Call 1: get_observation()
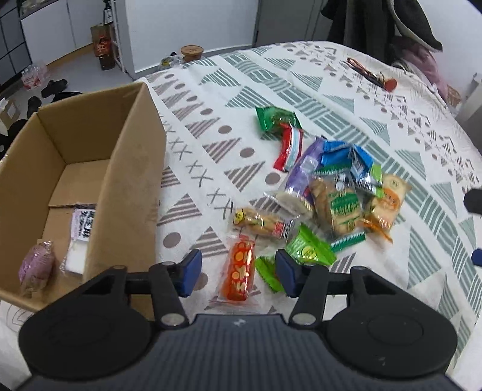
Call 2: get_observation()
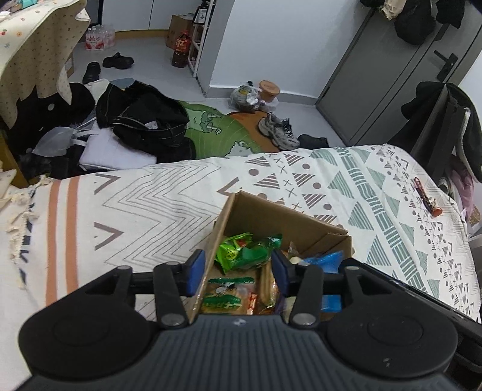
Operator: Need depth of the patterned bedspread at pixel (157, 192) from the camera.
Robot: Approximately 11.6 in
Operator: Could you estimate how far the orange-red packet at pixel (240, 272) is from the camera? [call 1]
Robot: Approximately 6.4 in
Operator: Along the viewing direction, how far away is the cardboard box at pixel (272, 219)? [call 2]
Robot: Approximately 10.0 in
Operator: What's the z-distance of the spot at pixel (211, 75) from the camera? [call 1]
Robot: Approximately 14.0 in
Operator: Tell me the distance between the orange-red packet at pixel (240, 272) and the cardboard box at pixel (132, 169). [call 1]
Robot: Approximately 4.3 in
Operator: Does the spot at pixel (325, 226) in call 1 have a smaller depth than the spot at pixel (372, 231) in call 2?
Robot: Yep
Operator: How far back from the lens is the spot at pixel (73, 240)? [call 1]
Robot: Approximately 5.8 in
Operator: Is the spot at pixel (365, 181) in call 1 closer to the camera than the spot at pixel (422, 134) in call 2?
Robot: Yep
